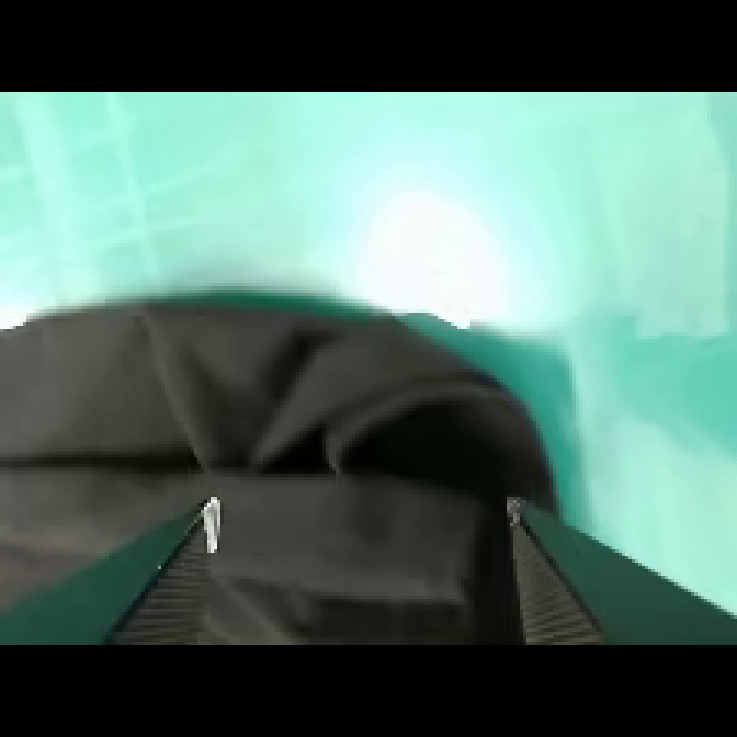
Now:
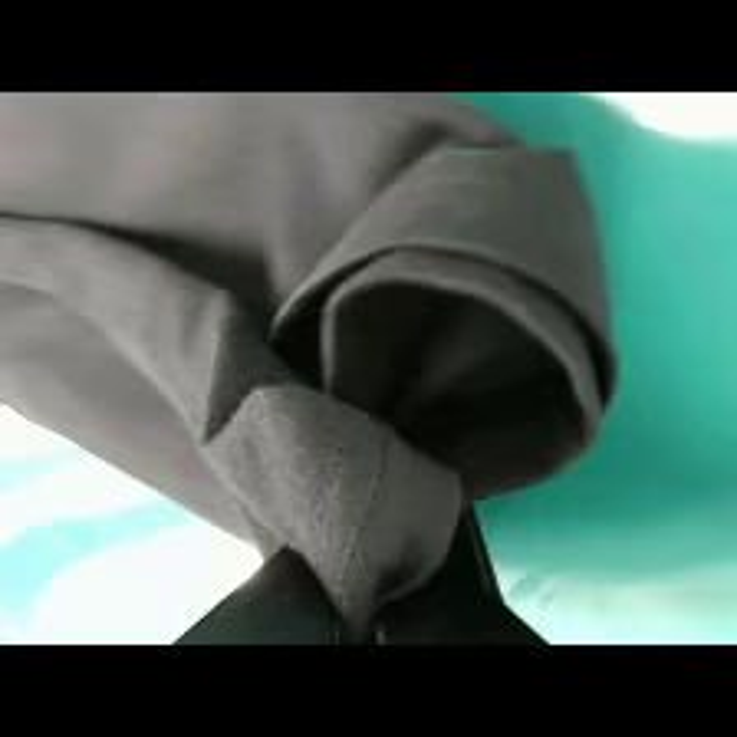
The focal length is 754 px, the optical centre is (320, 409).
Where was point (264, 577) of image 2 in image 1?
on the gripper
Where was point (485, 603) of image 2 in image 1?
on the gripper
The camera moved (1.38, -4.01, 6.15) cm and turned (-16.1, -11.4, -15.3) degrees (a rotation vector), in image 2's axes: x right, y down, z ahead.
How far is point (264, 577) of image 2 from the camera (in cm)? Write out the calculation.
Same point in image 1: it moves with the camera, so can't triangulate
Depth ≈ 12.6 cm
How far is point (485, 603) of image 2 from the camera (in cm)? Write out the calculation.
Same point in image 1: it moves with the camera, so can't triangulate
Depth ≈ 11.6 cm
